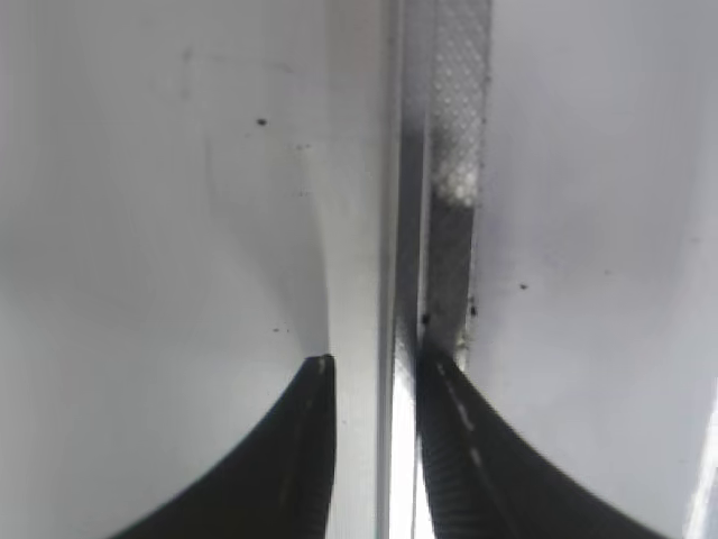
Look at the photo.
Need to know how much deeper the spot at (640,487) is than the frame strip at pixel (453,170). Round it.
1 inch.
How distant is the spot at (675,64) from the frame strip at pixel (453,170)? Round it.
2 inches.
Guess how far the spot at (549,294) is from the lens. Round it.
5 inches.
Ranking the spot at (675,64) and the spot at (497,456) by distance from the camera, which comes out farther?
The spot at (675,64).
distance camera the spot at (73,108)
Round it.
5 inches.
